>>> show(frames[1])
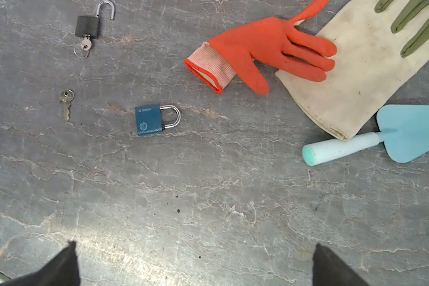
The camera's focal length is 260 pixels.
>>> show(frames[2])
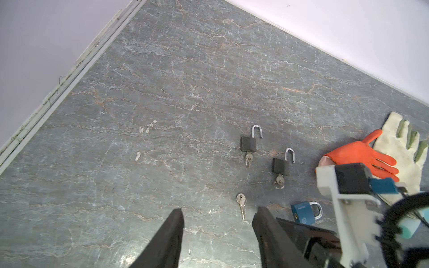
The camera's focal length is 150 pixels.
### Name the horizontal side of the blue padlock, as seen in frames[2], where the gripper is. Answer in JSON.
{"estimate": "left"}

